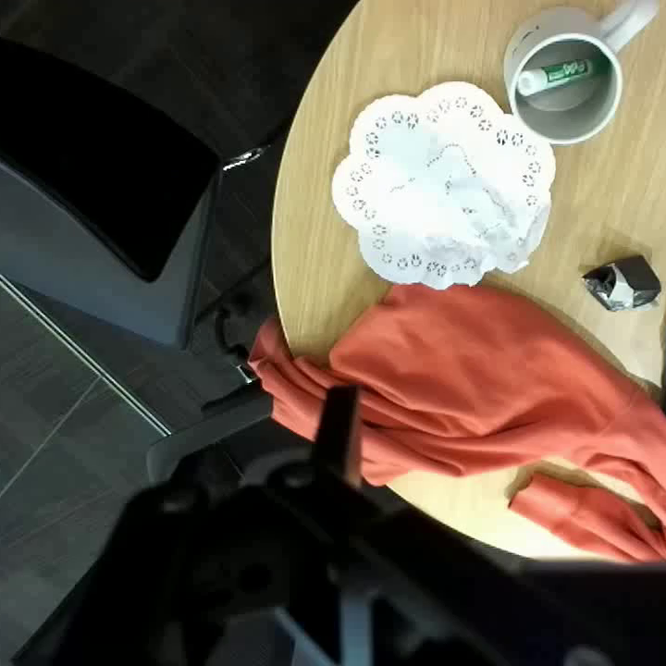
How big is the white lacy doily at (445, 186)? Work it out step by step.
Real span ≈ 22.6 cm
Edge pixels: (339, 211), (553, 161)
Span in the image = √((553 − 339)² + (211 − 161)²) = 220 px
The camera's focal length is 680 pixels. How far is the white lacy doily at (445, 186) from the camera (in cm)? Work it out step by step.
Distance from the camera = focal length × real span / span in the image = 680 × 22.6 / 220 = 69.9 cm
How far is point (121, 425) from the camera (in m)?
2.02
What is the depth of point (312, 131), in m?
0.69
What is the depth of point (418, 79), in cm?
64.8
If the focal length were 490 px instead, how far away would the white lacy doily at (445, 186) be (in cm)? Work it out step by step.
Distance from the camera = focal length × real span / span in the image = 490 × 22.6 / 220 = 50.3 cm
